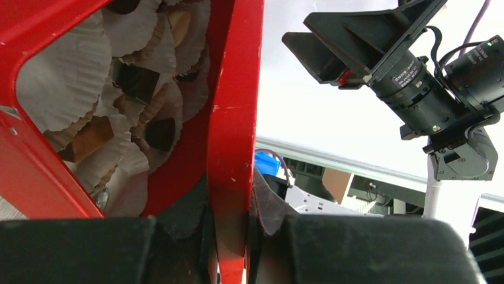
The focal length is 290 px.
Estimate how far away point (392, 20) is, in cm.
26.8
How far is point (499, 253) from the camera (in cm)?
246.5
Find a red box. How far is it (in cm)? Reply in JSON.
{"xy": [17, 8], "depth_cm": 8.5}
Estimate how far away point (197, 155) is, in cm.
29.6
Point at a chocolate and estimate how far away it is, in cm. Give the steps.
Position in the image: (159, 130)
Opposite edges: (160, 120), (160, 149)
Size in the image = 149 - 120 = 29 px
Real size ~ 3.0 cm
Distance from the camera = focal length * real size / size in the image = 290 * 3.0 / 29 = 30.0 cm
